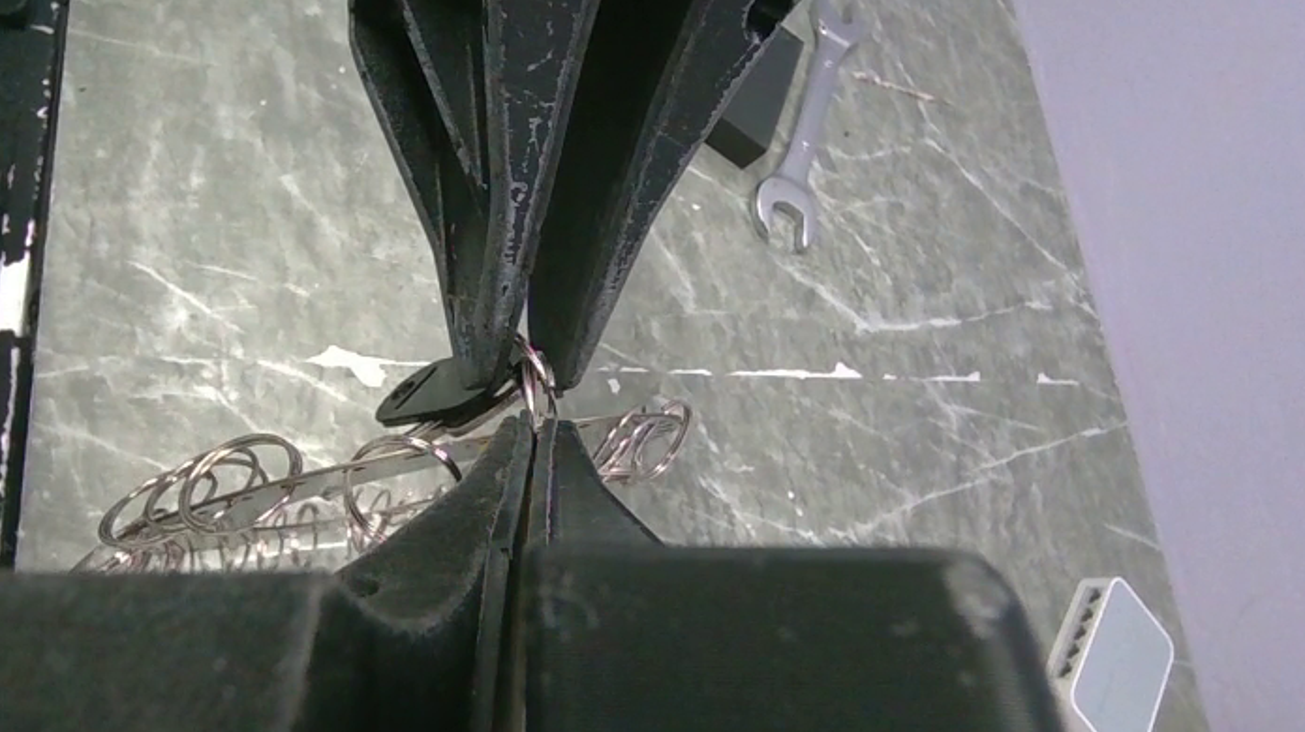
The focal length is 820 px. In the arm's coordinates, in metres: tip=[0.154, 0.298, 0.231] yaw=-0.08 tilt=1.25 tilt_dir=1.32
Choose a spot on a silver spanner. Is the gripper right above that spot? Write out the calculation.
Silver spanner: at (783, 192)
Going straight down, the gripper lands at: (327, 545)
Error right in the image: about 0.254 m
Error up in the image: about 0.224 m
Image right, in the arm's axes = (cos(yaw), sin(yaw)) = (cos(-0.08), sin(-0.08)) = (0.997, -0.080)
Image up, in the arm's axes = (-sin(yaw), cos(yaw)) = (0.080, 0.997)
Move = error right * image right + error up * image up = 0.254 * (0.997, -0.080) + 0.224 * (0.080, 0.997) = (0.271, 0.203) m
New position = tip + move = (0.154, 0.298) + (0.271, 0.203) = (0.425, 0.501) m
Length of the move = sqrt(0.271^2 + 0.203^2) = 0.339 m
Lined up (within 0.02 m)? 0.339 >= 0.02, so no
